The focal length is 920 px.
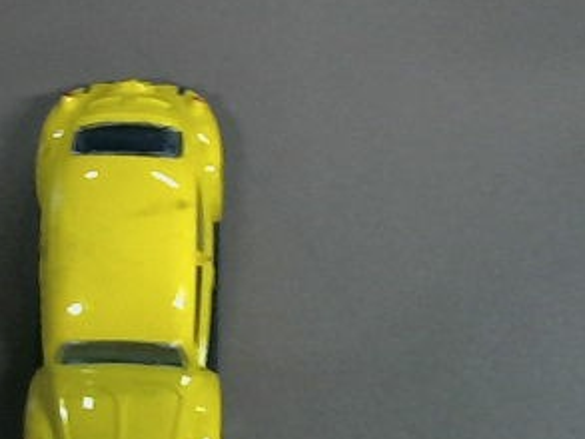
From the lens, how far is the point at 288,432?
23.7 cm

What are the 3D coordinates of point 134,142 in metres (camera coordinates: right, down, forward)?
(-0.037, -0.018, 0.215)

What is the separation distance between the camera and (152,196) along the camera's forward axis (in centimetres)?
21.3

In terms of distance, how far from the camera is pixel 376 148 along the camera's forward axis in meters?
0.247

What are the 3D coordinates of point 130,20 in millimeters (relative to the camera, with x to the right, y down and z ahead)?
(-43, -53, 243)

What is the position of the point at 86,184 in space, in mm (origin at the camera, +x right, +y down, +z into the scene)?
(-48, -8, 212)

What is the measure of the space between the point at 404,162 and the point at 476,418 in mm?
68

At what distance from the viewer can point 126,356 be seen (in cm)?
20.7

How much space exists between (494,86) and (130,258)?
0.108 meters

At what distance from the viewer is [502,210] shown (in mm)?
249

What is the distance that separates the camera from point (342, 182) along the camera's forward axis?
24.5cm

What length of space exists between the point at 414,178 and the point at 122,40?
8.5 cm

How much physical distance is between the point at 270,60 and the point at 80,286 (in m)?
0.081

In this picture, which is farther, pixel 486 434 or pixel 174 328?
pixel 486 434

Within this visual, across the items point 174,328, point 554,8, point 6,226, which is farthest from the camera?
point 554,8

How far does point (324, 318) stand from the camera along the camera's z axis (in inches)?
9.49

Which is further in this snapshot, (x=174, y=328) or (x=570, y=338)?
(x=570, y=338)

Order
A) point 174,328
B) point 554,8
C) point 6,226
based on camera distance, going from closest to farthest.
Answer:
1. point 174,328
2. point 6,226
3. point 554,8

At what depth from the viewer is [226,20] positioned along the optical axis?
246 mm

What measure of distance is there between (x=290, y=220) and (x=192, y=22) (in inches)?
2.31

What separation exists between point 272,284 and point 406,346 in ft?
0.124

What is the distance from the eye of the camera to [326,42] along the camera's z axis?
248 millimetres
